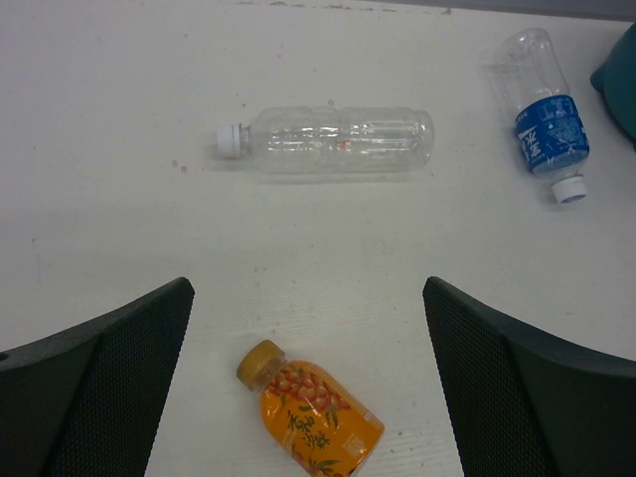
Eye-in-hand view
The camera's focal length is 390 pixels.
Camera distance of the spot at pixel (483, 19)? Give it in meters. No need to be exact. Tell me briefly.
It's 0.53 m away.

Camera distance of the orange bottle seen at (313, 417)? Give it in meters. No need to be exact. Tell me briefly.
It's 0.27 m away.

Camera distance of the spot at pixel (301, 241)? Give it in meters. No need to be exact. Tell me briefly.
It's 0.38 m away.

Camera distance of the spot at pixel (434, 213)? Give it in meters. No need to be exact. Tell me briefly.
It's 0.42 m away.

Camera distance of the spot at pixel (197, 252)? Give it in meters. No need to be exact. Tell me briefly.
It's 0.36 m away.

